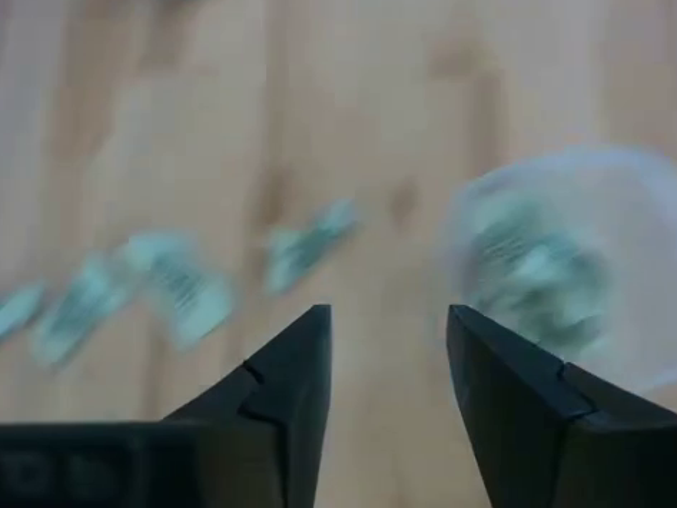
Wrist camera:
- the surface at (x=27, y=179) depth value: 0.271m
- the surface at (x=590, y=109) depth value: 0.220m
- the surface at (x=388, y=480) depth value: 0.198m
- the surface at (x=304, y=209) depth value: 0.235m
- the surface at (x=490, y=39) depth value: 0.238m
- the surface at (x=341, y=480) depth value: 0.202m
